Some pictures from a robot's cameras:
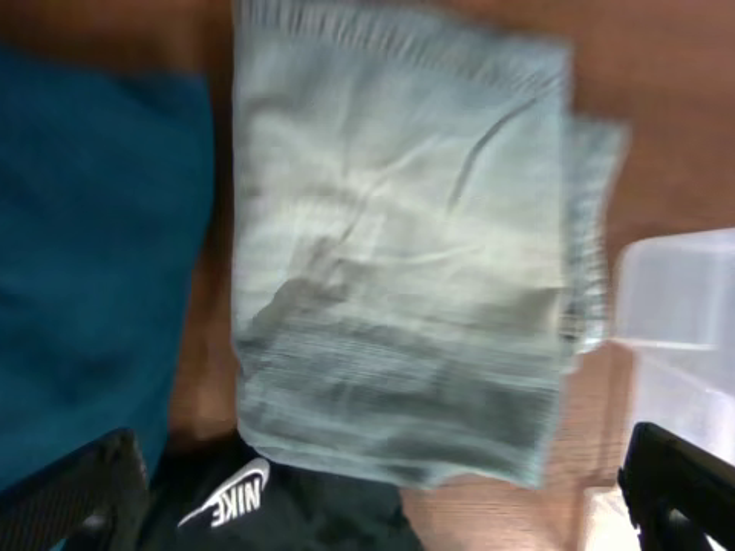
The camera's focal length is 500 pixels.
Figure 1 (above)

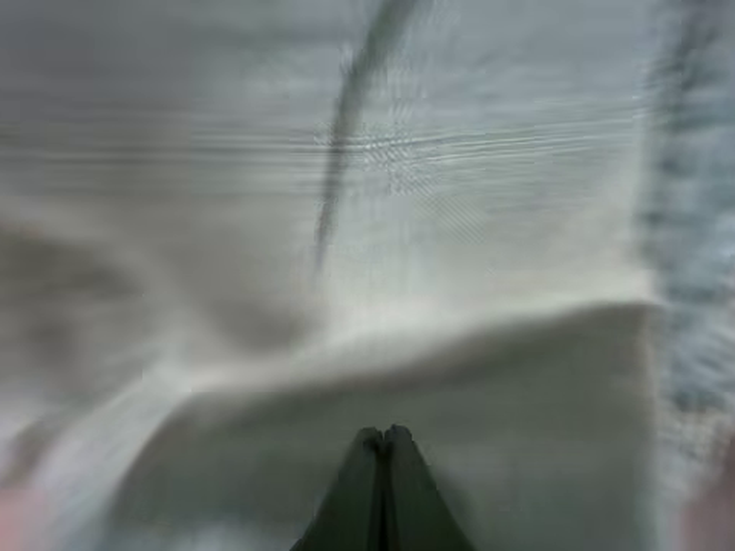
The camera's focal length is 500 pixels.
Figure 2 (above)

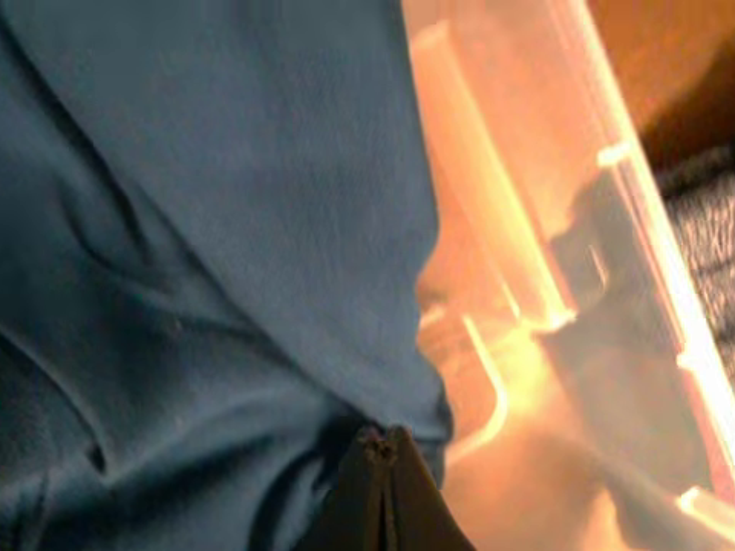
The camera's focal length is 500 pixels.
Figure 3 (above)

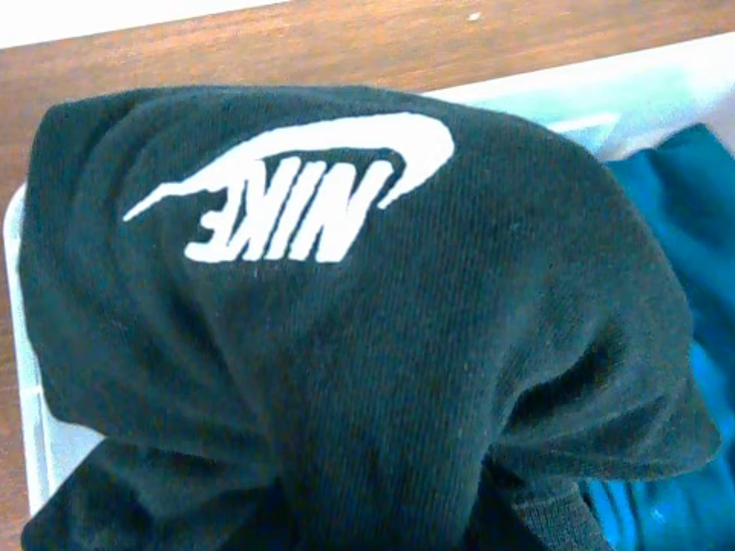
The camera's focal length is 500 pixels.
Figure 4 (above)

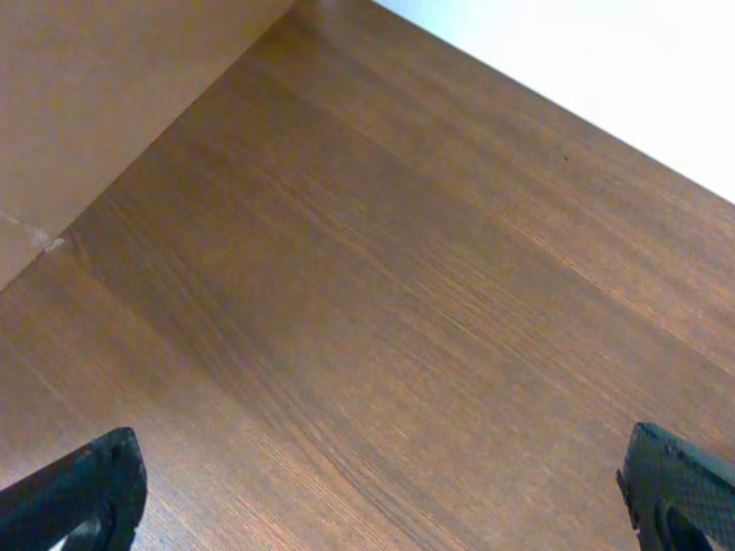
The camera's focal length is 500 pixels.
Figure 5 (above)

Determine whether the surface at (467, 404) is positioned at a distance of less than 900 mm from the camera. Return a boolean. True
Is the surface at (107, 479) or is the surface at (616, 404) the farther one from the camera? Probably the surface at (616, 404).
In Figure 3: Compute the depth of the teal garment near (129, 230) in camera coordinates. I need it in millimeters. 153 mm or so.
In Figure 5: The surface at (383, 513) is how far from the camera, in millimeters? About 402 mm from the camera.
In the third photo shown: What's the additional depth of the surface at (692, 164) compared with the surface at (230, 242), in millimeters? Just about 81 mm.
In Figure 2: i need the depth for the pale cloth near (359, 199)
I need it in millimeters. 171 mm from the camera.
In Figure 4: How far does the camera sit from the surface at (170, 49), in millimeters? Depth: 384 mm.
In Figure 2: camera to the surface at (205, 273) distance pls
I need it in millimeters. That's 178 mm.
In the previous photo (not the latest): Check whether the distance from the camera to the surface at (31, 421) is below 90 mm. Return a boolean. False
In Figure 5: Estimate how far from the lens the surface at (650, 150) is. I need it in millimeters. Approximately 477 mm.
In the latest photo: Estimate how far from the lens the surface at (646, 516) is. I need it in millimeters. About 85 mm.
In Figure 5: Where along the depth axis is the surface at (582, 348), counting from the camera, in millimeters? Somewhere near 428 mm.
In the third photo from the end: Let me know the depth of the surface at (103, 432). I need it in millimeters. Approximately 148 mm.
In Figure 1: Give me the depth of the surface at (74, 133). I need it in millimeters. Around 221 mm.
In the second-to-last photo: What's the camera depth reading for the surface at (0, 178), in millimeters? 351 mm from the camera.
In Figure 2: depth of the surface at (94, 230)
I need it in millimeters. It's about 172 mm away.
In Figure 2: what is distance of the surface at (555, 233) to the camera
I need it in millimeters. The depth is 176 mm.
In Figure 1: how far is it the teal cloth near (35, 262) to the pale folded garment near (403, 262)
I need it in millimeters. It's about 168 mm.
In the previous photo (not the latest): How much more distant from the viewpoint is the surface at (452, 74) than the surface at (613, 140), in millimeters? Around 103 mm, I think.
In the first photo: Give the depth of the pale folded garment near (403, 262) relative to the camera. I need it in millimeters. 259 mm.
